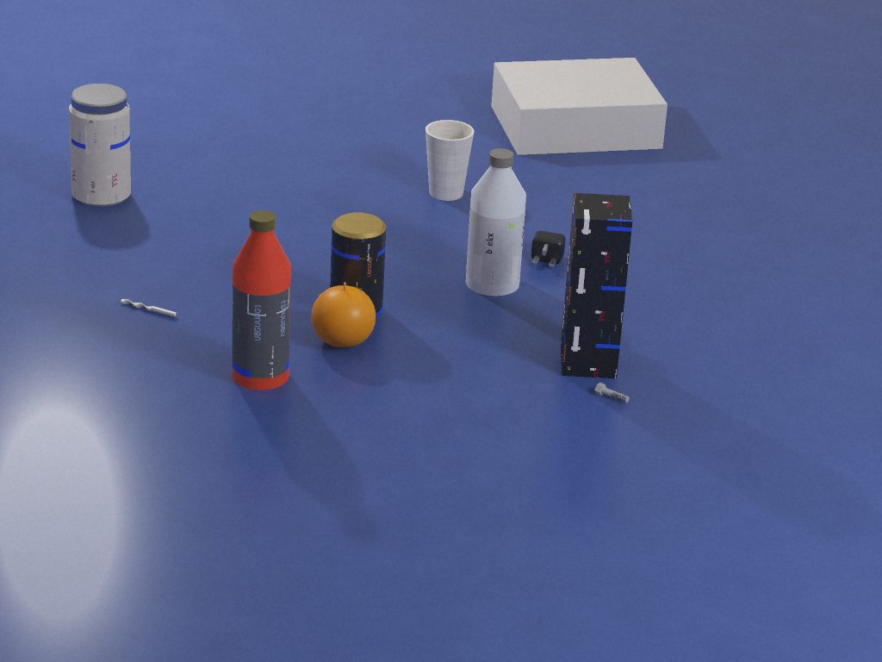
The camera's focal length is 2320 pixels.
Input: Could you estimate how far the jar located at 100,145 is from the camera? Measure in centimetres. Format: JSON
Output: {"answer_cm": 304}
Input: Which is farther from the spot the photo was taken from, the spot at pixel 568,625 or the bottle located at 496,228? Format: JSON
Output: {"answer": "bottle located at 496,228"}
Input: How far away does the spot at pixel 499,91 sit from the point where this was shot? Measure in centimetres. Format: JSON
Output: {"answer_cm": 339}
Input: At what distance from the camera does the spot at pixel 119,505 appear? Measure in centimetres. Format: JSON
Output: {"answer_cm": 248}
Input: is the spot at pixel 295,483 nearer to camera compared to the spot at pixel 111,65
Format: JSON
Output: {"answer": true}
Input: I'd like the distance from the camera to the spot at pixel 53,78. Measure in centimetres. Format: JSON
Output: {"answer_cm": 345}
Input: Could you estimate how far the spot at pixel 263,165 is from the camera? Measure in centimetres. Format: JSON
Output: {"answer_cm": 323}
